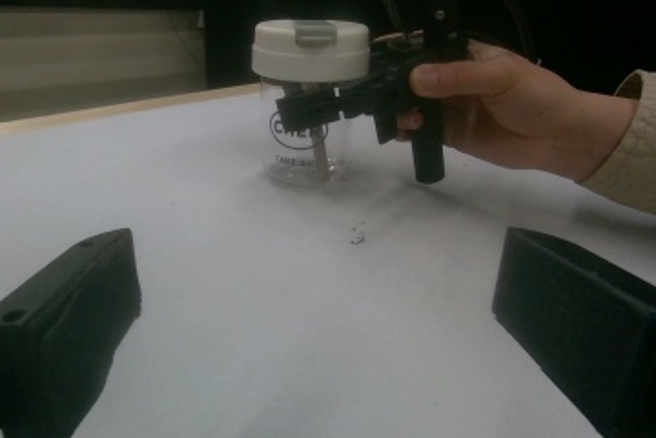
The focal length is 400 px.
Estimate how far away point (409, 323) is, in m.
0.196
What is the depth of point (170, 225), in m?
0.253
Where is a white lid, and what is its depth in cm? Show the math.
Pixel: (310, 48)
Edge pixels: (252, 52), (369, 52)
Apparent span = 369 - 252 = 117 px
Physical span: about 7.8 cm
Depth = focal length * physical span / apparent span = 400 * 7.8 / 117 = 26.7 cm
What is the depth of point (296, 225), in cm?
26.7
